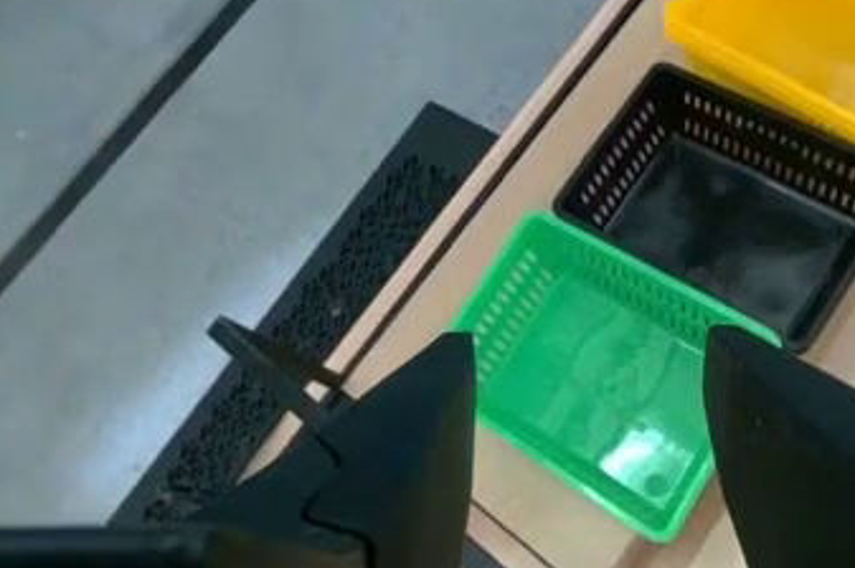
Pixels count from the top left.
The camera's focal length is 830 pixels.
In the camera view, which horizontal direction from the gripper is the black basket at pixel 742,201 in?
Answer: right
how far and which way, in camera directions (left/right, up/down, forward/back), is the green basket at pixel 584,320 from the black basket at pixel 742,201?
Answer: 9.6 cm left, 7.0 cm down and 1.4 cm back
